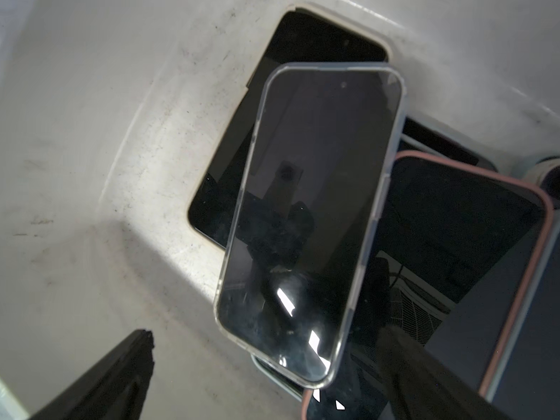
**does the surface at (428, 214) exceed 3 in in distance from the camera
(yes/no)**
Yes.

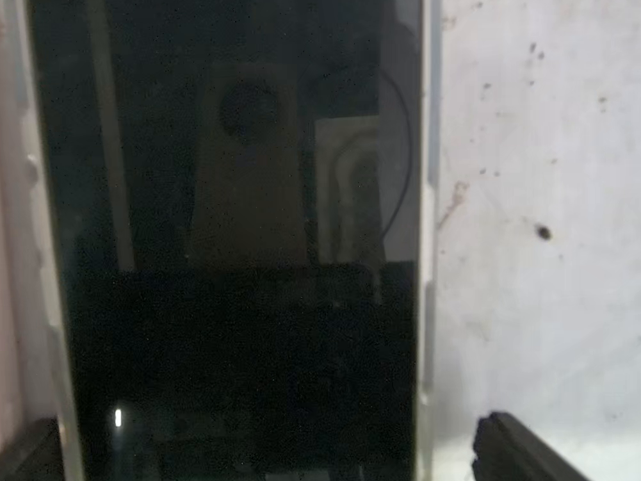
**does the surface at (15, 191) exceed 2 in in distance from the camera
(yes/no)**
Yes.

